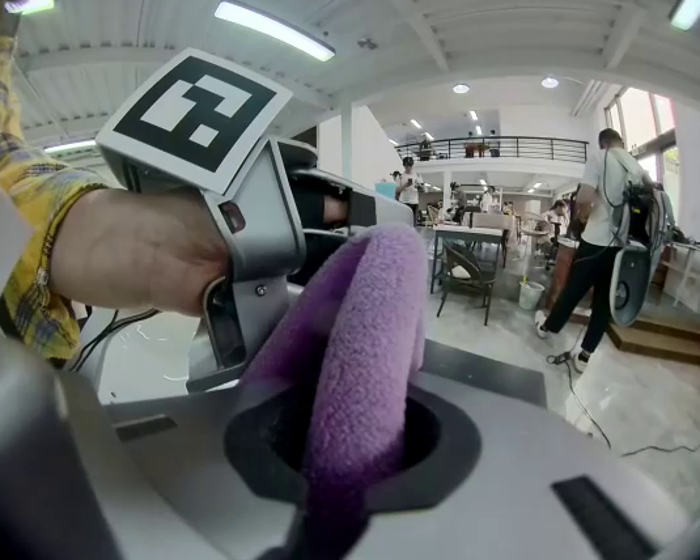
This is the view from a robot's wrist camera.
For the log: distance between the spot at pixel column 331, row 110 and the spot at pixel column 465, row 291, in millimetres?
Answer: 3408 mm
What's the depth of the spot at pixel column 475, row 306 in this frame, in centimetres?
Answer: 185 cm
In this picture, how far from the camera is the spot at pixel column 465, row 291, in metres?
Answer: 2.21 m
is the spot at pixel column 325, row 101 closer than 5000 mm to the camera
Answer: Yep
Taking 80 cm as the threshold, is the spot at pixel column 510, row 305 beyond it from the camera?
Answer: Yep
